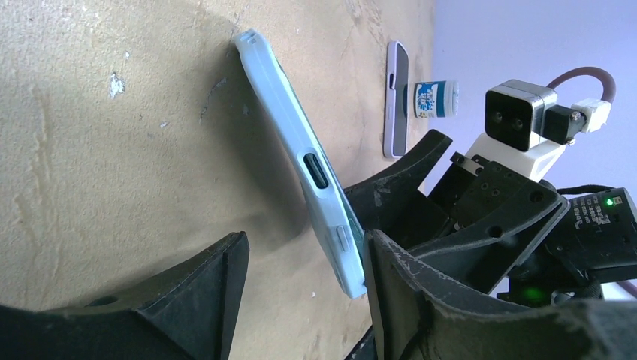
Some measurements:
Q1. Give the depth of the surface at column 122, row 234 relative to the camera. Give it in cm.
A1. 12.0 centimeters

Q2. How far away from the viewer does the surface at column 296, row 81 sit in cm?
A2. 22.2 centimeters

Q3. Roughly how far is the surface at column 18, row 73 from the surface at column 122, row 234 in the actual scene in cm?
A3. 5.9 centimeters

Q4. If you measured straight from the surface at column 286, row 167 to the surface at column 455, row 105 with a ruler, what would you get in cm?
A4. 44.1 centimeters

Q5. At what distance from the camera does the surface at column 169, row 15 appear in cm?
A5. 13.2 centimeters

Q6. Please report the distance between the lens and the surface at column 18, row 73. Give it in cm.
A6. 9.1 centimeters

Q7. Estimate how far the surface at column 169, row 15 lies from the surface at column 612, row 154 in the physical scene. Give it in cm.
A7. 76.8 centimeters

